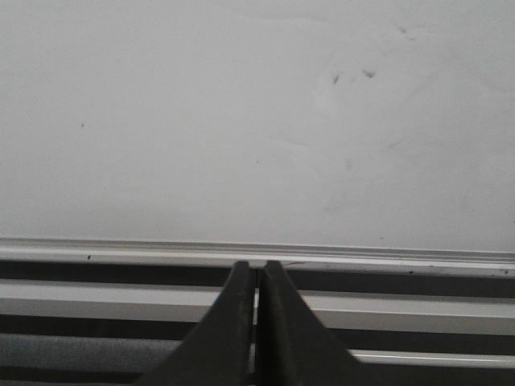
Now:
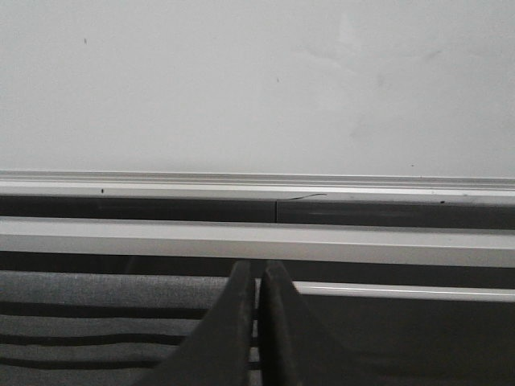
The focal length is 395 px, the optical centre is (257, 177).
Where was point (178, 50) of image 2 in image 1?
[167, 133]
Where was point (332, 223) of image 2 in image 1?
[310, 289]
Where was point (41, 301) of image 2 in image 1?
[20, 365]
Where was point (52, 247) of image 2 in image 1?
[35, 311]
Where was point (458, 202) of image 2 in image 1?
[425, 272]
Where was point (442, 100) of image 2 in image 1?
[405, 182]
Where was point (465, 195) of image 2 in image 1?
[431, 266]
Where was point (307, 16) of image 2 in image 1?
[284, 109]
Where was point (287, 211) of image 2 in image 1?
hidden
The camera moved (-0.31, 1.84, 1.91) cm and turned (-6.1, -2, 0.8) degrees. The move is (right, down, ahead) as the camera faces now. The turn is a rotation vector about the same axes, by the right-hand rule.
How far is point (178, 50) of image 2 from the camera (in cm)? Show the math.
In image 1: (167, 133)
Lens distortion: small
With the camera's turn undone = (167, 133) rotated by (6.1, 2, -0.8) degrees = (179, 91)
Disparity in y = 91 − 50 = 41 px
Pixels from centre = 91 − 177 = -86 px
Depth = (focal length × move down − pixels from centre × move ahead) / disparity = (395 × 1.84 − (-86) × 1.91) / 41 = (726.8 − (-164.26)) / 41 = 891.06 / 41 = 21.7 cm
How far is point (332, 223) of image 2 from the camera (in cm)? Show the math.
In image 1: (310, 289)
Lens distortion: small
With the camera's turn undone = (310, 289) rotated by (6.1, 2, -0.8) degrees = (324, 244)
Disparity in y = 244 − 223 = 21 px
Pixels from centre = 244 − 177 = 67 px
Depth = (focal length × move down − pixels from centre × move ahead) / disparity = (395 × 1.84 − 67 × 1.91) / 21 = (726.8 − 127.97) / 21 = 598.83 / 21 = 28.5 cm
